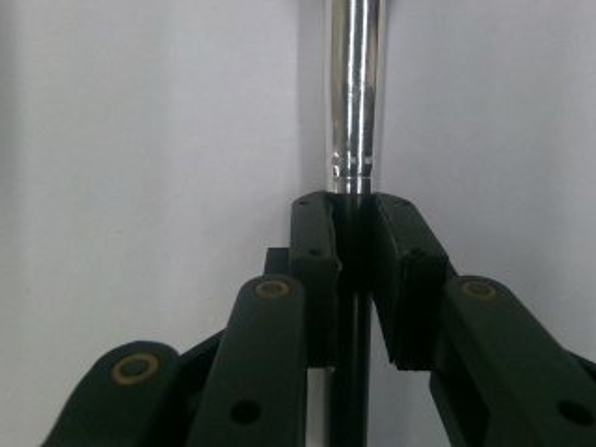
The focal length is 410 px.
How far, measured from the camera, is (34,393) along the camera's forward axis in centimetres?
12.2

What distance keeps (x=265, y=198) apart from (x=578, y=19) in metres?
0.09

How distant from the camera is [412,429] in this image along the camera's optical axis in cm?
11.9

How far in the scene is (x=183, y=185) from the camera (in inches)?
4.41

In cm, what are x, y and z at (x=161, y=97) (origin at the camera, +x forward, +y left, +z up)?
(10.9, 3.7, 3.4)

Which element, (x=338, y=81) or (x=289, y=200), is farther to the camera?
(x=289, y=200)

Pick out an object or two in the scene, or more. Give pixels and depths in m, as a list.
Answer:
- silver ferrule [356, 95]: 0.085 m

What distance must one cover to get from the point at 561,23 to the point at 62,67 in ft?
0.43

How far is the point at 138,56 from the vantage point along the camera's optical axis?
0.354 ft

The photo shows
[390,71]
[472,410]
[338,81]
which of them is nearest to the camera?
[472,410]

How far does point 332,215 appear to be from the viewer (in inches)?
3.51

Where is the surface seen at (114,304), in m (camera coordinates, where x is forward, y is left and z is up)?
(0.117, 0.053, -0.023)

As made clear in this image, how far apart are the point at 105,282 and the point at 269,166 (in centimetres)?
5.8

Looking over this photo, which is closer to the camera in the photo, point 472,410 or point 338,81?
point 472,410

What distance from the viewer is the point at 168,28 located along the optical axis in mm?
107

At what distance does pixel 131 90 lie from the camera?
109 mm

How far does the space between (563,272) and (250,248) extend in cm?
8.8

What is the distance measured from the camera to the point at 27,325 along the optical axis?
0.392ft
